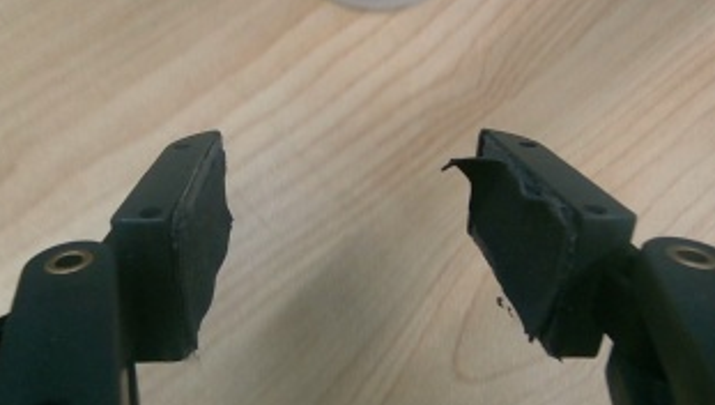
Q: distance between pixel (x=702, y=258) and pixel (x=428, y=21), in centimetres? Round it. About 12 cm
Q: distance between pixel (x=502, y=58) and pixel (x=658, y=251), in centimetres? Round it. About 11 cm
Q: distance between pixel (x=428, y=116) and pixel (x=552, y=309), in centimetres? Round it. About 9 cm
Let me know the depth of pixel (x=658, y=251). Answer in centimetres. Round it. About 8 cm
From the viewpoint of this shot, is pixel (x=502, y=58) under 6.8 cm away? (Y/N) N
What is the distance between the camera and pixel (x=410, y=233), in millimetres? About 145 mm
